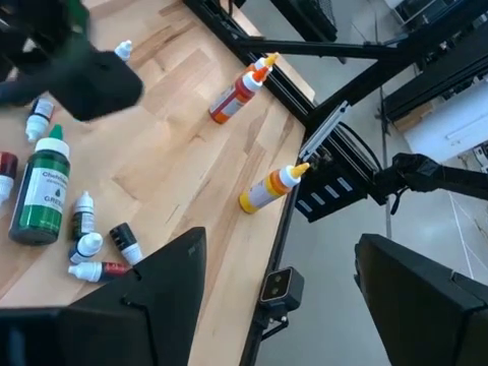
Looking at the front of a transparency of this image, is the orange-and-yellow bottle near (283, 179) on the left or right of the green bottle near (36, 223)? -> right
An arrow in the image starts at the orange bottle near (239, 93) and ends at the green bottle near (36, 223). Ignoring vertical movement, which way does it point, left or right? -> left
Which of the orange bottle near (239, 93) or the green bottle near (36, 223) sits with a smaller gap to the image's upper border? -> the orange bottle
